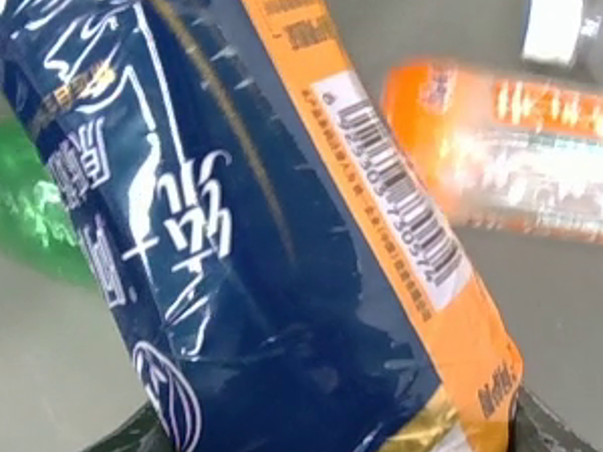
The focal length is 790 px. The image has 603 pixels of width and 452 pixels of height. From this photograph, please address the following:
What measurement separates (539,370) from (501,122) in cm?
11.3

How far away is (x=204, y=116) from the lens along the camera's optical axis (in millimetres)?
99

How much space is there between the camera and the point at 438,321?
0.347 ft

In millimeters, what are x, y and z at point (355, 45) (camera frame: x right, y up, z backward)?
(27, 85, -380)

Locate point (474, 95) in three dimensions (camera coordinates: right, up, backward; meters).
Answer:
(0.067, 0.050, -0.304)

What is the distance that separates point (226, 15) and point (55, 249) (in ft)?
0.802

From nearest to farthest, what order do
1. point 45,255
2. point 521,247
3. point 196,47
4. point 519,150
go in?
1. point 196,47
2. point 519,150
3. point 45,255
4. point 521,247

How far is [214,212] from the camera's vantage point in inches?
3.90

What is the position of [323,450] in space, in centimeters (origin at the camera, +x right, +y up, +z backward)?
(0.3, -2.9, -9.9)

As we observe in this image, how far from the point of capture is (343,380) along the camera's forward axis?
0.325 feet

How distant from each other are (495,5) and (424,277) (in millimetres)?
305

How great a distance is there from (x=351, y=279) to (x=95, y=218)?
0.034 metres

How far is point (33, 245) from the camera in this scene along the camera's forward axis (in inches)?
12.96

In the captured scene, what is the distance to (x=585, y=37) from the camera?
332mm

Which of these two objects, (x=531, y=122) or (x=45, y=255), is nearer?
(x=531, y=122)

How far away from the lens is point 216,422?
0.102m

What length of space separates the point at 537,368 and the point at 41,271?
0.738 feet

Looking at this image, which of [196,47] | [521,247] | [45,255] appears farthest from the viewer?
[521,247]

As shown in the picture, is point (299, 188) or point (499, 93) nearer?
point (299, 188)

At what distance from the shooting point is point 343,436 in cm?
9.9

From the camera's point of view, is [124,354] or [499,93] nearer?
[499,93]

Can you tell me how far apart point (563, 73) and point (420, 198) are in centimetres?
27.8

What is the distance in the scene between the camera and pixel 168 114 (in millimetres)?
99
